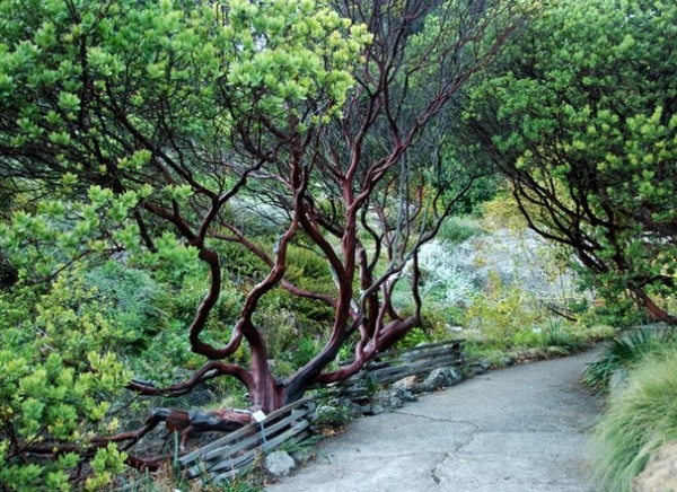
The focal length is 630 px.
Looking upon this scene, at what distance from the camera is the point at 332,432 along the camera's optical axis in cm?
558

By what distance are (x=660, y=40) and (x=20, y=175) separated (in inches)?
208

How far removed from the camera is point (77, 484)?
3.66m

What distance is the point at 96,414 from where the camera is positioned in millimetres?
2775

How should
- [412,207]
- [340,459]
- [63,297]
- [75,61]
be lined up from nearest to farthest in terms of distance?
1. [75,61]
2. [63,297]
3. [340,459]
4. [412,207]

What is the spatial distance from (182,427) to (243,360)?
3347 mm

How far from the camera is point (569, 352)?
9203mm

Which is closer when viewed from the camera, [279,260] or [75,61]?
[75,61]

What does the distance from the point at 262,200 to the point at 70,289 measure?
3133 millimetres

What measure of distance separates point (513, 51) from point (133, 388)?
5162 millimetres

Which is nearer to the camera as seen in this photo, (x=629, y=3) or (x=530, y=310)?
(x=629, y=3)

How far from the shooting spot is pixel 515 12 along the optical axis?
6.95 m

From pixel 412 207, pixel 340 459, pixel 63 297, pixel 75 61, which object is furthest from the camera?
pixel 412 207

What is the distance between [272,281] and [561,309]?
24.7 feet

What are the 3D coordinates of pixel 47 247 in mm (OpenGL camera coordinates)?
(-1773, -10, -3826)

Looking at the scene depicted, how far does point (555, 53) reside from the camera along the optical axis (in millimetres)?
6285

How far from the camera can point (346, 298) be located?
5773 millimetres

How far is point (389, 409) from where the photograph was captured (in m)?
6.39

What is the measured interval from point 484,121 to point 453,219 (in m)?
8.34

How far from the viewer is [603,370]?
22.7ft

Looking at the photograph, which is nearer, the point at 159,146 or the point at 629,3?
the point at 159,146

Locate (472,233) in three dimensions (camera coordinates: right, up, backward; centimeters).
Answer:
(312, 30, -1462)

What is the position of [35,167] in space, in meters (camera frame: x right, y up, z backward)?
(-2.00, 0.52, -4.15)
